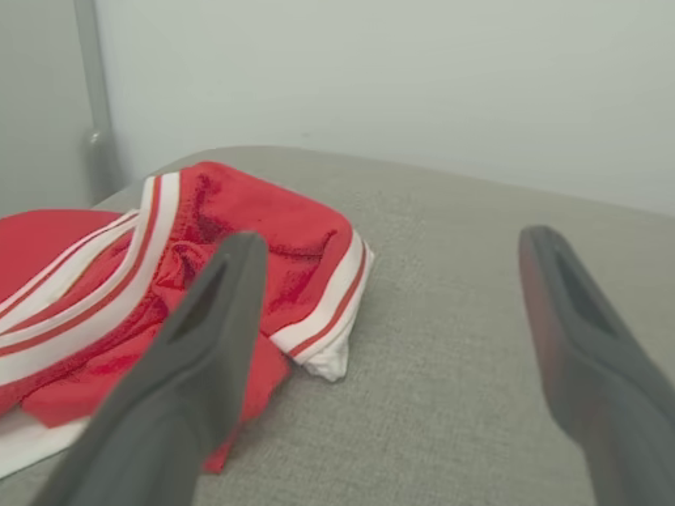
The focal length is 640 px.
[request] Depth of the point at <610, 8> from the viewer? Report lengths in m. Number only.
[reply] 0.566
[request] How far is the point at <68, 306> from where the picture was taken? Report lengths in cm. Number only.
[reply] 28.7
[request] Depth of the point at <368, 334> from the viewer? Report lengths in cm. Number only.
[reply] 32.7
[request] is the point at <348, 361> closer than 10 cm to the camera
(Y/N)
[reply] N
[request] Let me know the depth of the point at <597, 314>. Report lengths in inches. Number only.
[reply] 3.3
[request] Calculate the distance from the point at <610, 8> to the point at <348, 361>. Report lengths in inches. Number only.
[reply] 18.0
